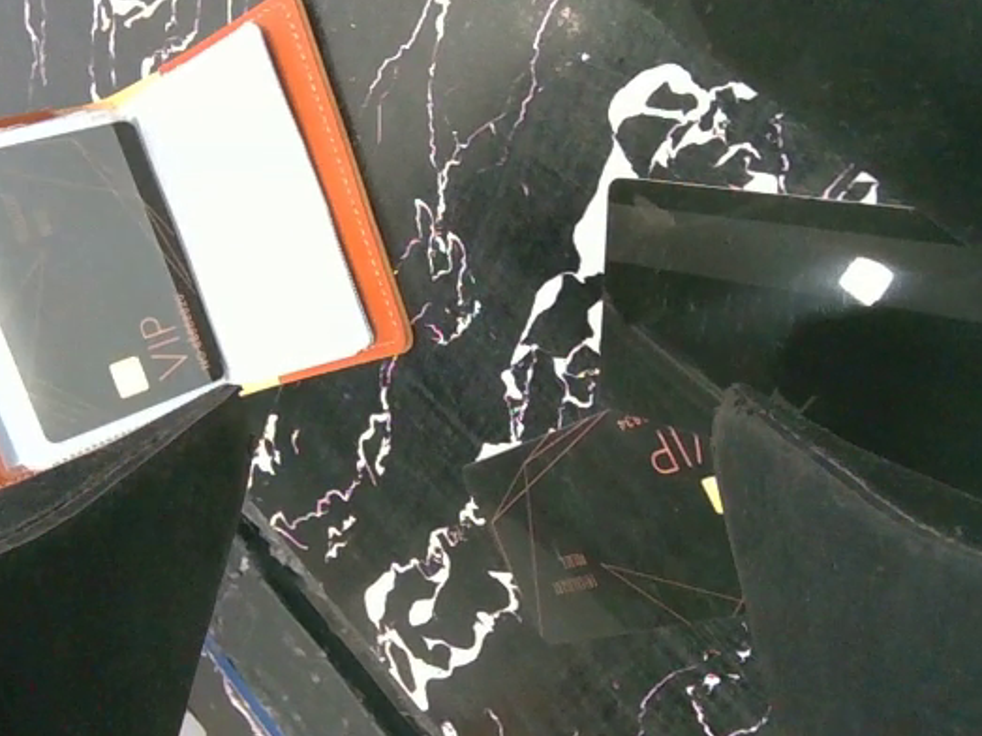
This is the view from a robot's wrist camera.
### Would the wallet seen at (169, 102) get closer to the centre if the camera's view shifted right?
no

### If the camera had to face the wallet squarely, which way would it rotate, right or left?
left

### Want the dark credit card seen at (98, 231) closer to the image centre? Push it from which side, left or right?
left

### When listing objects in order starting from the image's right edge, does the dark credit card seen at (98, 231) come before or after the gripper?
after

